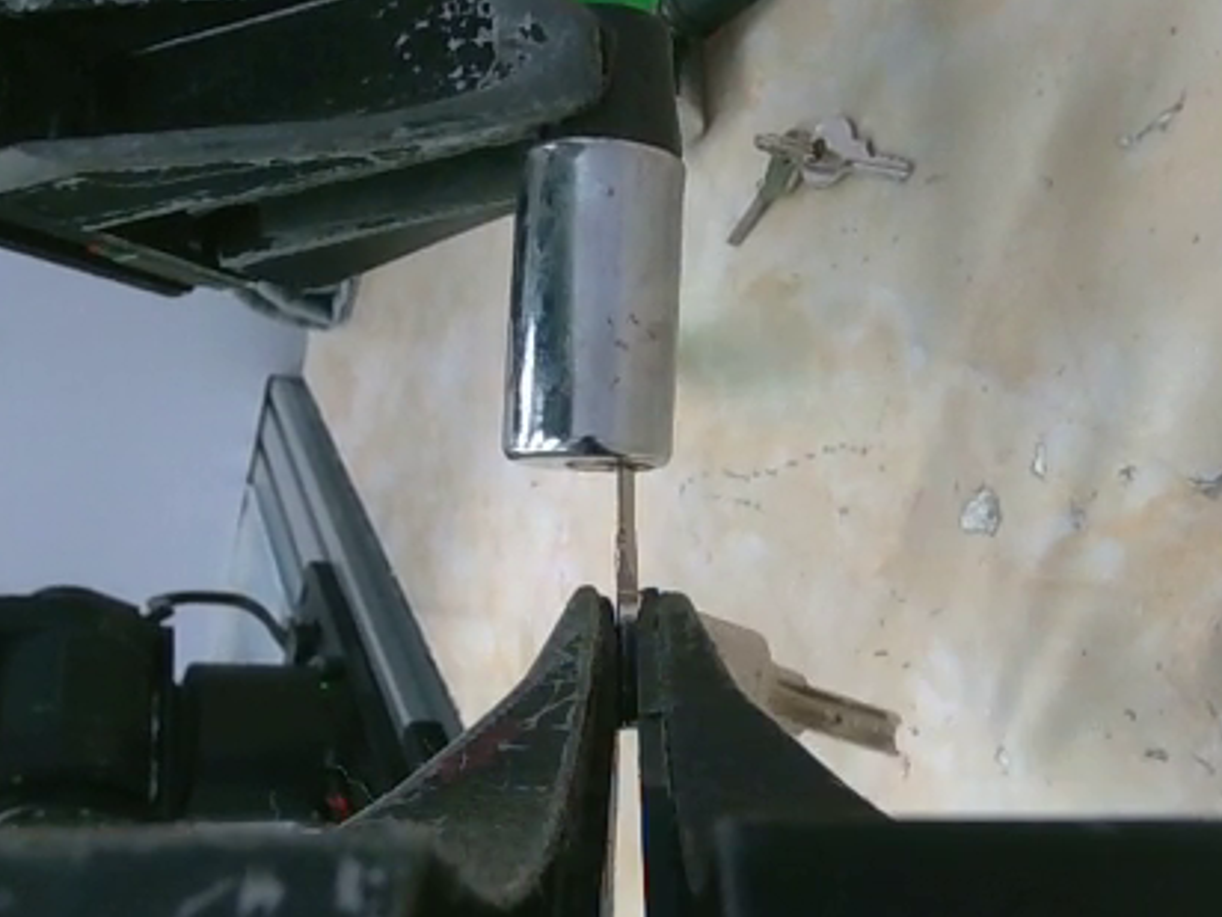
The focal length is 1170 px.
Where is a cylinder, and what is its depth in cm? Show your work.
Pixel: (597, 218)
Edges: (586, 468), (602, 139)
Size in pixels = √((602 - 586)² + (468 - 139)²) = 329 px
Real size ≈ 4.1 cm
Distance from the camera = focal length × real size / size in pixels = 1170 × 4.1 / 329 = 14.6 cm
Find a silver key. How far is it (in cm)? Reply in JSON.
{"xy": [840, 152], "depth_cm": 23.2}
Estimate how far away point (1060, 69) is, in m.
0.186
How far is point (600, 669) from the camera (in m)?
0.112
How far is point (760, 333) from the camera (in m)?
0.254
